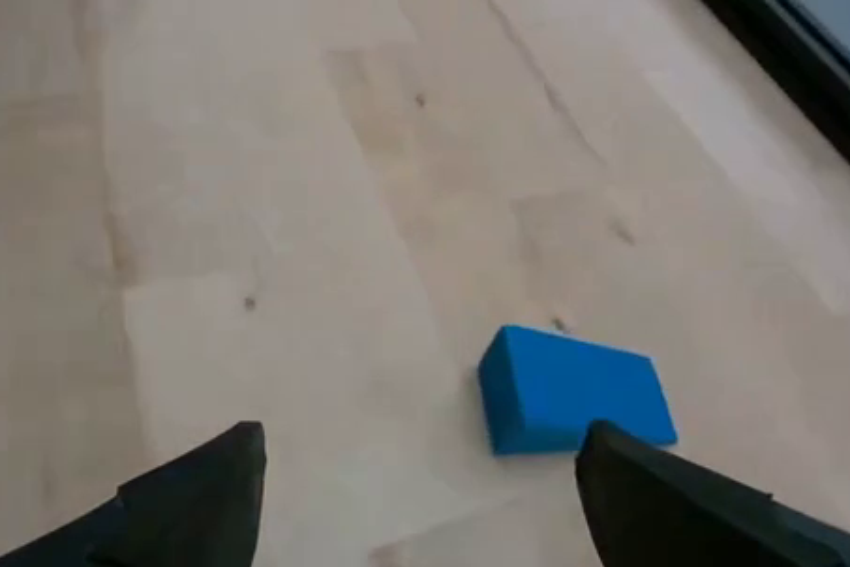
**How far is the blue block seen at x=576, y=393 from the end of the gripper fingers? A rough figure will do. Tell me briefly.**
8 cm, roughly.

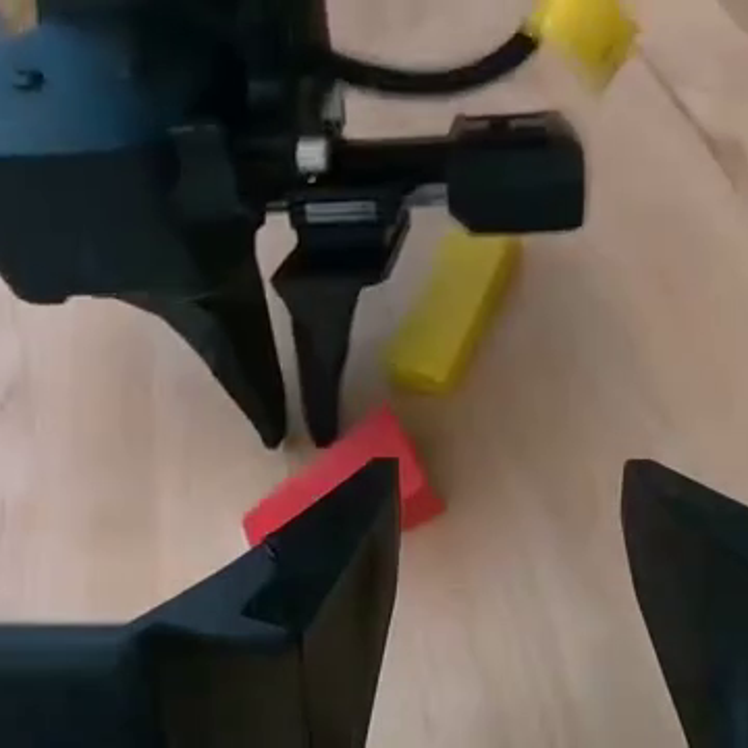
**How far is the yellow block seen at x=453, y=310 from the end of the gripper fingers? A rough figure will do. Tell me briefly.**
13 cm, roughly.

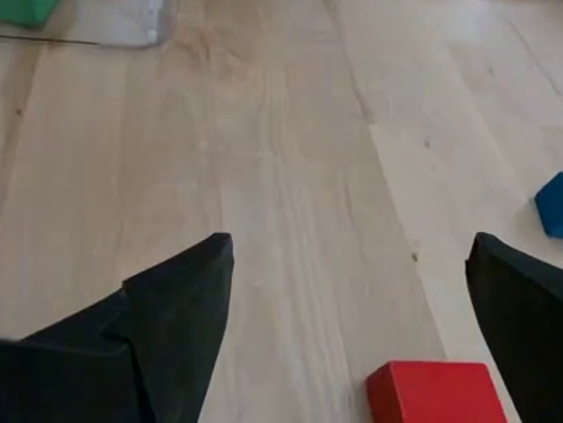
**How far is the red block seen at x=437, y=392 from the end of the gripper fingers? A rough figure will do. Tell me briefly.**
10 cm, roughly.

